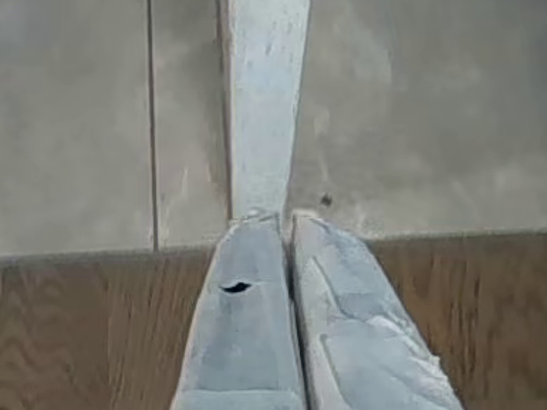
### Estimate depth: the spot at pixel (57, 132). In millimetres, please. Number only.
762

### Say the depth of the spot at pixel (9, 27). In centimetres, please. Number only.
80.4

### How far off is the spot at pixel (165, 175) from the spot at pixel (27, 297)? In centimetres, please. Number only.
14.8

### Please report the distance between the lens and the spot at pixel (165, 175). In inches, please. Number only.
29.6

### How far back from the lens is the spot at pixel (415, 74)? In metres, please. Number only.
0.802

